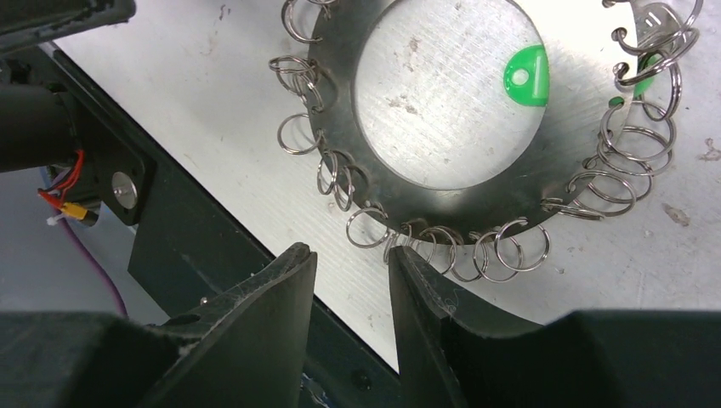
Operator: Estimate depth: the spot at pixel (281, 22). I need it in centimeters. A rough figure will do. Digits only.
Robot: 19
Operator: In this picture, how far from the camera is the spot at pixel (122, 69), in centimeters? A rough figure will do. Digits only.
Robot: 26
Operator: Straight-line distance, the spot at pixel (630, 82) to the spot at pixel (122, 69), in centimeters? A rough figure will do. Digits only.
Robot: 30
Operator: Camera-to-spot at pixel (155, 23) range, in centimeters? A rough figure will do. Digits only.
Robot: 23
